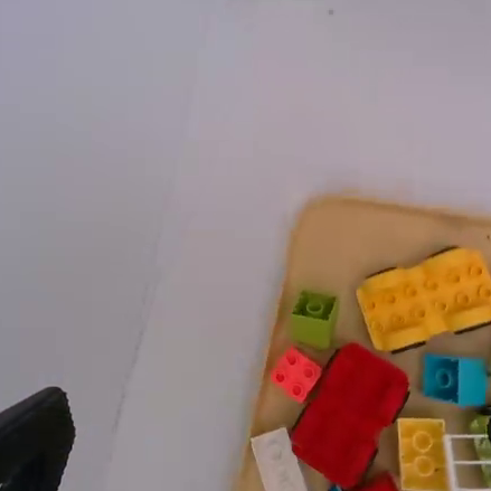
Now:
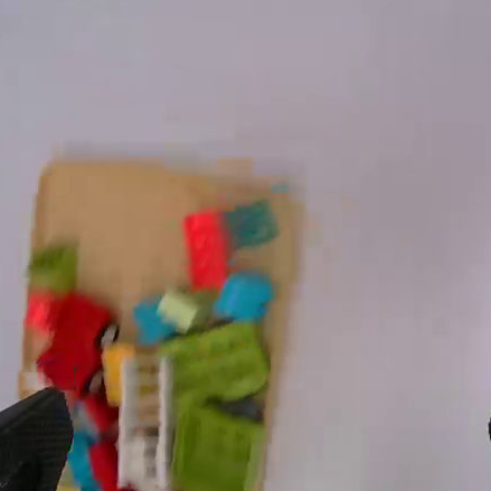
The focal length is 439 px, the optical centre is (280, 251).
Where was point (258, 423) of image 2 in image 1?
out of view
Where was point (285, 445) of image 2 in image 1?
out of view
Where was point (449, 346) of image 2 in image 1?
out of view
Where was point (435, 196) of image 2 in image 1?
out of view
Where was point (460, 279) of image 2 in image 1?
out of view
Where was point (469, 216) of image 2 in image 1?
out of view
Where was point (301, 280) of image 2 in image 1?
out of view
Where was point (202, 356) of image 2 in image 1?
out of view
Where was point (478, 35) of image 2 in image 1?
out of view
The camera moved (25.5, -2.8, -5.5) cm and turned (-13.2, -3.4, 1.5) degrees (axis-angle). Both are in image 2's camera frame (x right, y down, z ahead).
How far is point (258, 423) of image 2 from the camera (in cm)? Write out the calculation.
In image 1: out of view, so can't triangulate
Estimated depth ≈ 34.3 cm
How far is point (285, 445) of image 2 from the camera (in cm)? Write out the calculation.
In image 1: out of view, so can't triangulate
Estimated depth ≈ 36.0 cm
